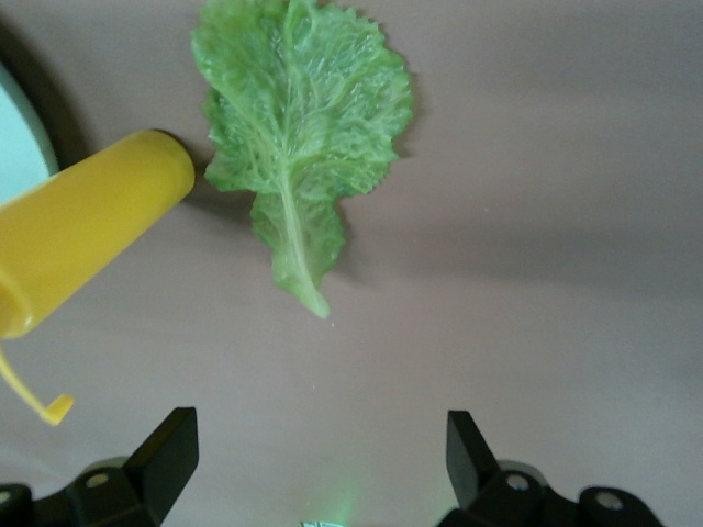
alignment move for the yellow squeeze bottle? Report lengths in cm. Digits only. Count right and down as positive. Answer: [-11.3, -7.2]
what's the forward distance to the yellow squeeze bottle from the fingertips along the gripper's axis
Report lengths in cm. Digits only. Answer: 2.7
